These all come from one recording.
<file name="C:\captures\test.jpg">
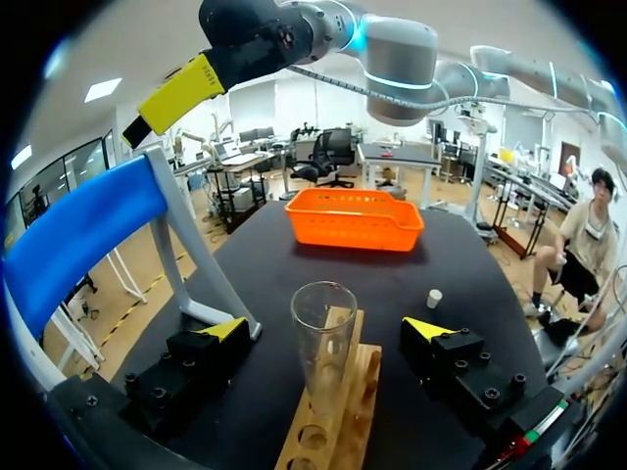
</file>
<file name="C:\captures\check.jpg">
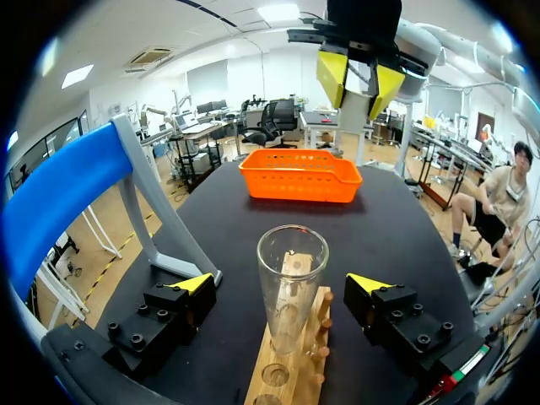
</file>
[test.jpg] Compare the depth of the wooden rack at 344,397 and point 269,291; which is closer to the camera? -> wooden rack at 344,397
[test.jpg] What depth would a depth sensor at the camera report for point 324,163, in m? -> 2.32
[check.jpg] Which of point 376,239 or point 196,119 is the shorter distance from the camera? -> point 376,239
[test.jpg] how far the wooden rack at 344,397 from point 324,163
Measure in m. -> 2.44
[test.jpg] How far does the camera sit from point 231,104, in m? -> 4.61
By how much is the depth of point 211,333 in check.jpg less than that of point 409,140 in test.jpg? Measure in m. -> 4.09
